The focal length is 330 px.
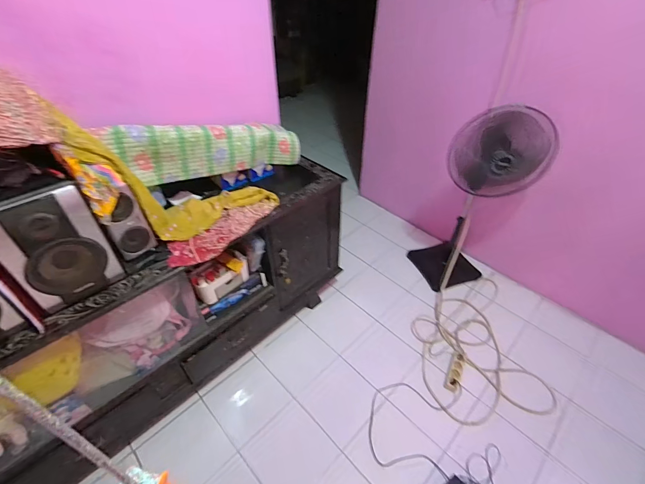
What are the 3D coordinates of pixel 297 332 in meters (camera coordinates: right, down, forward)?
(-0.129, 0.465, 1.690)

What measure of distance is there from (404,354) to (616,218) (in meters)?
1.030

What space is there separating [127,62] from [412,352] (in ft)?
5.438

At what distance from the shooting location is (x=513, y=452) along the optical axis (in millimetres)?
1292

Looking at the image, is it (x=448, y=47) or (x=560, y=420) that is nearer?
(x=560, y=420)

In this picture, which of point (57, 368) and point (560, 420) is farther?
point (560, 420)

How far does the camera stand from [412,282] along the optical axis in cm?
193.2

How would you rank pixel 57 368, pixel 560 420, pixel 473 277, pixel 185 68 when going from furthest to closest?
pixel 473 277
pixel 560 420
pixel 185 68
pixel 57 368

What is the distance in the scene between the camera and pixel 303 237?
1.433 m

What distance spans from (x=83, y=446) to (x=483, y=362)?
1.741 metres

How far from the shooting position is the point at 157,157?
1094 mm

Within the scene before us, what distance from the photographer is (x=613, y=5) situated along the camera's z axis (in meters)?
0.999

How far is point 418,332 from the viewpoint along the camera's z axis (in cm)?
170.7

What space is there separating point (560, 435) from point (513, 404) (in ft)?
0.619

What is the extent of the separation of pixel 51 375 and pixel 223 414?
36.54 inches

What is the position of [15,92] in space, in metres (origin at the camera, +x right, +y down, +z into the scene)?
(-0.665, -0.325, 0.720)

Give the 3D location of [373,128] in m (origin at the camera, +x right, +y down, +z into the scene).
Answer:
(0.376, -0.832, 2.390)

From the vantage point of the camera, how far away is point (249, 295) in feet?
4.655

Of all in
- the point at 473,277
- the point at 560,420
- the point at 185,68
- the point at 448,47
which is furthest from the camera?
the point at 473,277

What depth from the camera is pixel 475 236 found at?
209.0 cm

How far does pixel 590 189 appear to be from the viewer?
1279 millimetres

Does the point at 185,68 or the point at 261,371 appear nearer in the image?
the point at 185,68

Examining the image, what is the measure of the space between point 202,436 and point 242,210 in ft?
3.126
